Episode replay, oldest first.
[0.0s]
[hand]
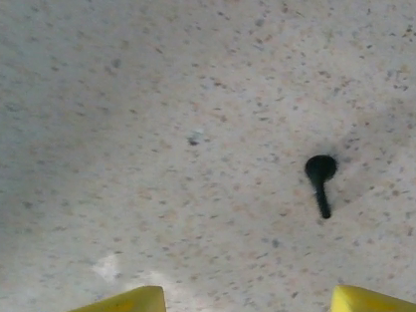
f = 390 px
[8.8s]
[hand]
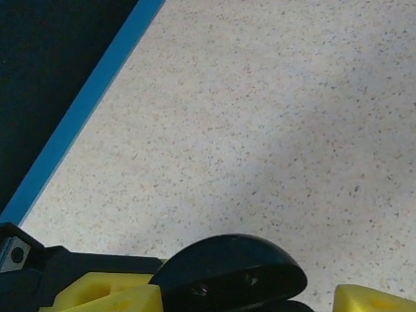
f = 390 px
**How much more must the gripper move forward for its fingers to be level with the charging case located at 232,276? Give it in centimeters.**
around 0.7 cm

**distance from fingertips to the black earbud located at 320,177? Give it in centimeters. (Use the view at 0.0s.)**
around 11.5 cm

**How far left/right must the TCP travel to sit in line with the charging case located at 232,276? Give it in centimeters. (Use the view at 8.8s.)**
left by 0.4 cm

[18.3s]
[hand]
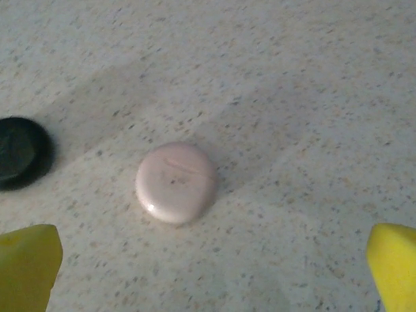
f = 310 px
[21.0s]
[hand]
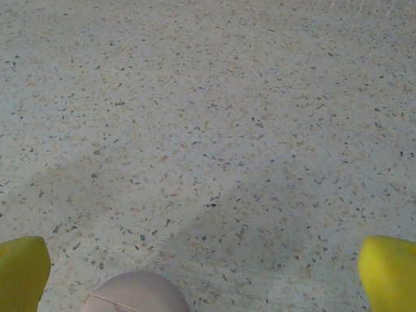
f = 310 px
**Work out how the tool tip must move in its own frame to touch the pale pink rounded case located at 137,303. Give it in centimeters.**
left by 2.7 cm, then down by 4.8 cm, then forward by 1.8 cm

